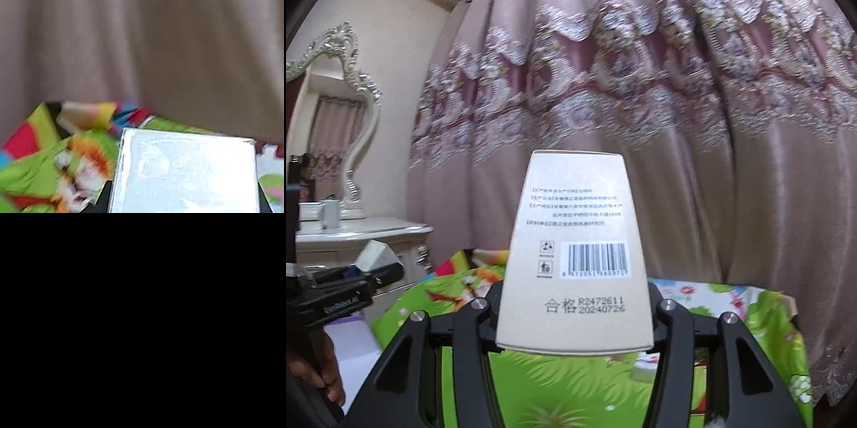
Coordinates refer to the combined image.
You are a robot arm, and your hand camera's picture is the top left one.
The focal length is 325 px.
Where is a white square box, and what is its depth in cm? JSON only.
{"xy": [184, 198], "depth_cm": 9.1}
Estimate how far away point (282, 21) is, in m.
0.623
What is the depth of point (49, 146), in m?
0.460
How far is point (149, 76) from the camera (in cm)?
75.0
